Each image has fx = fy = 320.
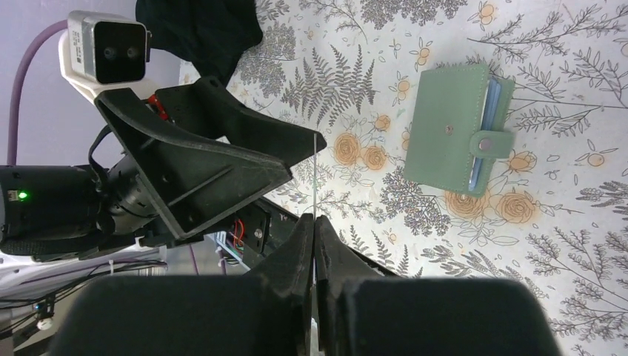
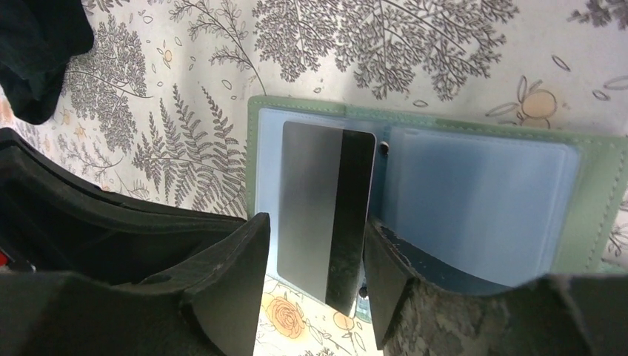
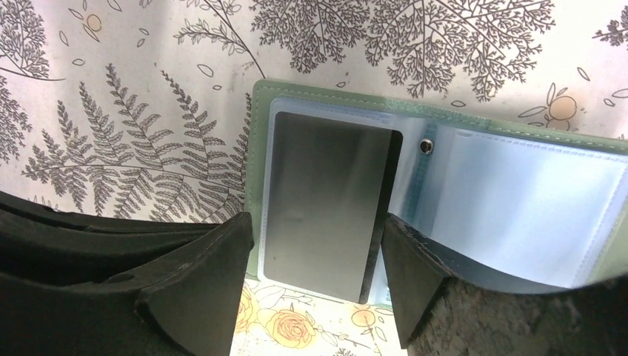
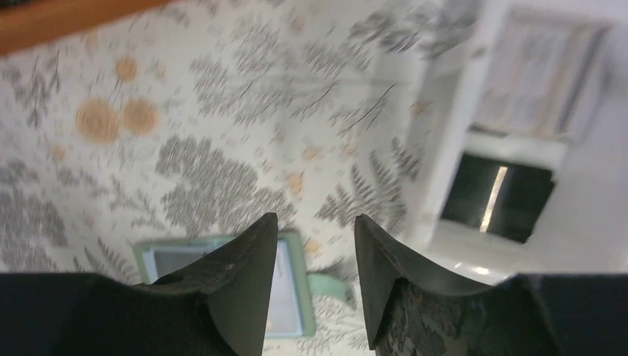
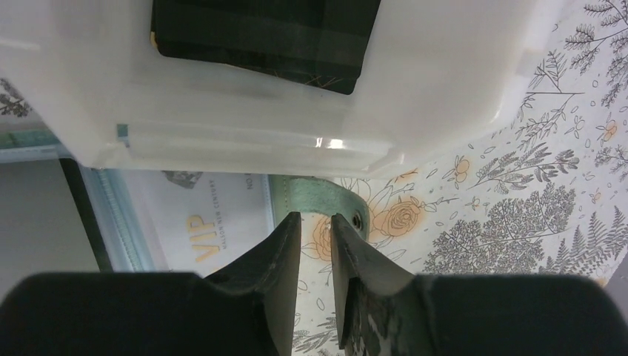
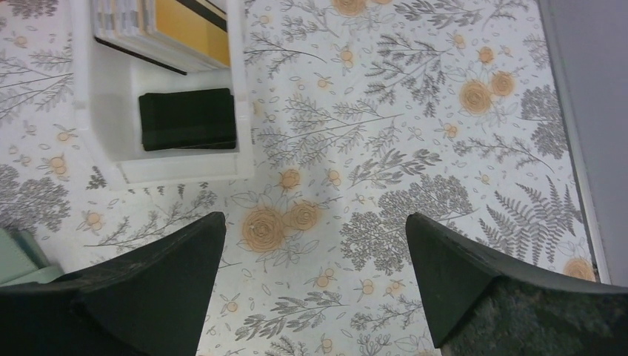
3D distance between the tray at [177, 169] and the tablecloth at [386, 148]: 20.6 centimeters
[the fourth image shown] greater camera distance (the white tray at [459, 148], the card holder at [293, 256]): the card holder
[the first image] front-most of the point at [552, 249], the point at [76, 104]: the point at [552, 249]
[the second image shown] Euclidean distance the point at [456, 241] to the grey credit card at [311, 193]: 6.8 centimeters
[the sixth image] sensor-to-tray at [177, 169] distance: 26.8 centimeters
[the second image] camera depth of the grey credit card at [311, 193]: 15.6 centimeters
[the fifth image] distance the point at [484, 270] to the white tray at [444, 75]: 22.0 centimeters
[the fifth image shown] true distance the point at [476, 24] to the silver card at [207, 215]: 12.8 centimeters
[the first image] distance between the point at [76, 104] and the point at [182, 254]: 36.1 centimeters
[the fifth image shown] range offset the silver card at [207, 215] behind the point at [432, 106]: 3.5 centimeters
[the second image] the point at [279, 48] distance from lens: 16.3 centimeters
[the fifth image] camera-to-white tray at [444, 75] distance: 10.7 centimeters
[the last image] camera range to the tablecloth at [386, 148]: 34.2 centimeters
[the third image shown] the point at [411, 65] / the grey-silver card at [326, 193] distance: 6.5 centimeters
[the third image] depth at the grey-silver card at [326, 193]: 14.5 centimeters
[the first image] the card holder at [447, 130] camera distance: 27.3 centimeters
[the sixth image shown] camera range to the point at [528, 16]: 38.5 centimeters
